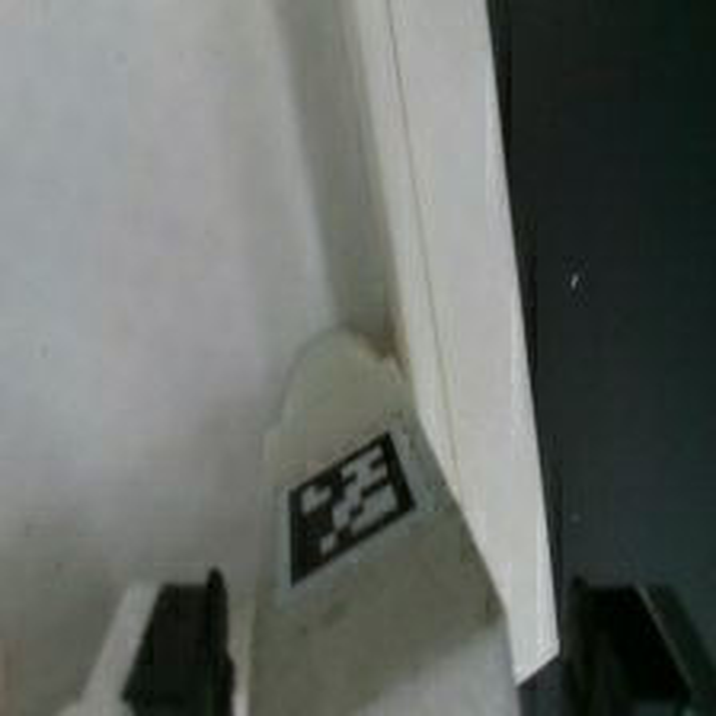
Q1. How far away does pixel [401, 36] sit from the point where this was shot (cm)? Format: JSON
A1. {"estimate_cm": 10.7}

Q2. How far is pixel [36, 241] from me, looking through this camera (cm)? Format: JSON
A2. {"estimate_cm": 12.6}

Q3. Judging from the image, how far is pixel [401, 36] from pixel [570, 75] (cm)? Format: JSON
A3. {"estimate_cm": 6.2}

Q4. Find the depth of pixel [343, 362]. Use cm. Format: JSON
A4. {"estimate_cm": 13.1}

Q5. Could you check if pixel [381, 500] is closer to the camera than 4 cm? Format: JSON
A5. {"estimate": false}

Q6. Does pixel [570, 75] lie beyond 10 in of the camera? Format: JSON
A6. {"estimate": false}

